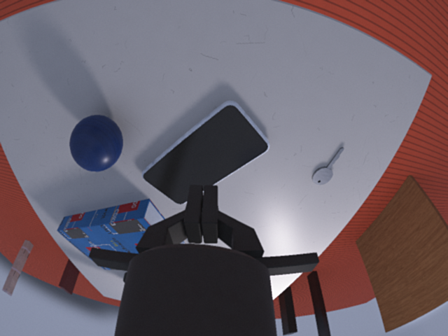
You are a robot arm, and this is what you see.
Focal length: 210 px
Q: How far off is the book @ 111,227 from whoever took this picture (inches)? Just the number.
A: 10.5
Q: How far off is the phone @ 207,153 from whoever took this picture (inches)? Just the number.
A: 8.6
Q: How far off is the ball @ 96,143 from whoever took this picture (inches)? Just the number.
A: 6.4
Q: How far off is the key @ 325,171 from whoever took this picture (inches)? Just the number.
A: 9.5
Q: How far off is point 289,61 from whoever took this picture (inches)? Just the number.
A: 6.6
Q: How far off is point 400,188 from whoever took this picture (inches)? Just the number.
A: 49.5
